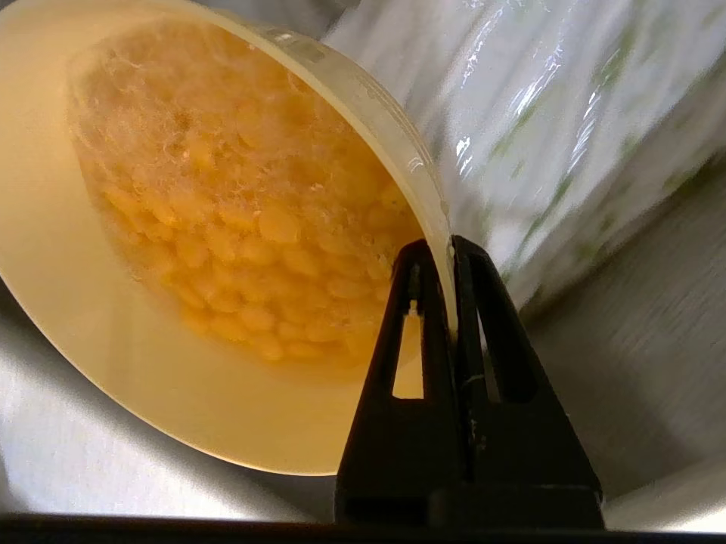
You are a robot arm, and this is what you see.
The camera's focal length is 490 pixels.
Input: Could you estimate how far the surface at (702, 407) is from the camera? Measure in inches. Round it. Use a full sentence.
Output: The z-distance from the camera to the surface at (702, 407) is 9 in.
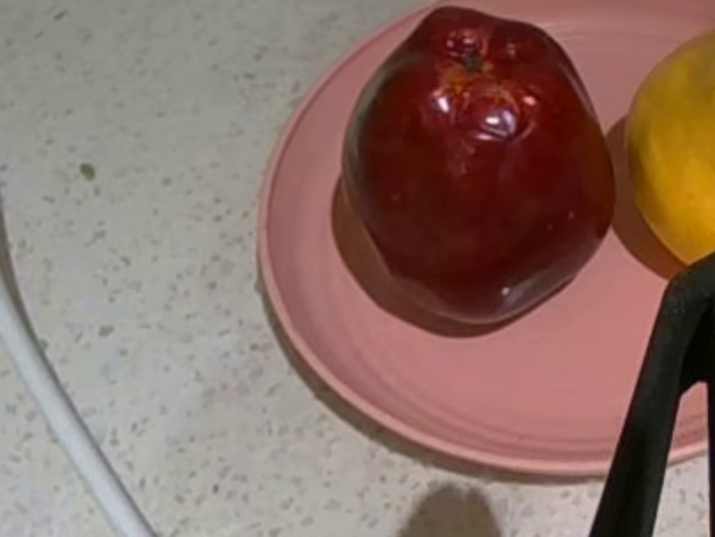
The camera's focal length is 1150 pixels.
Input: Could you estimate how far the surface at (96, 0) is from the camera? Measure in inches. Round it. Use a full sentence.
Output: The z-distance from the camera to the surface at (96, 0) is 17 in.
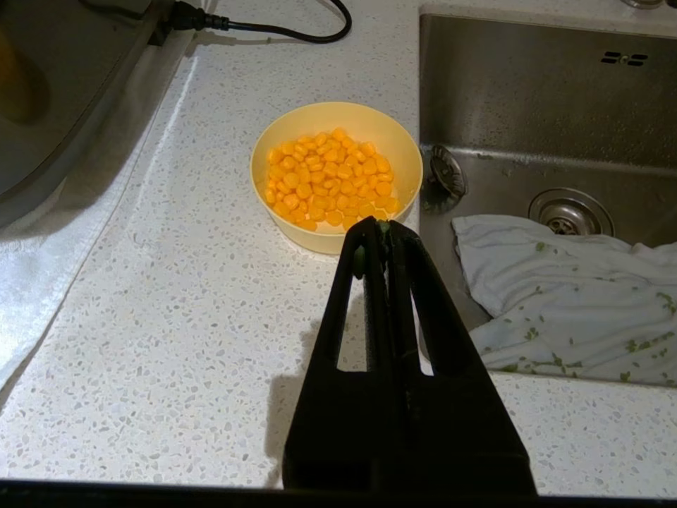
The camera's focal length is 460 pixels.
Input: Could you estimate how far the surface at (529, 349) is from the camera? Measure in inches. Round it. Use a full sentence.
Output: The z-distance from the camera to the surface at (529, 349) is 19 in.
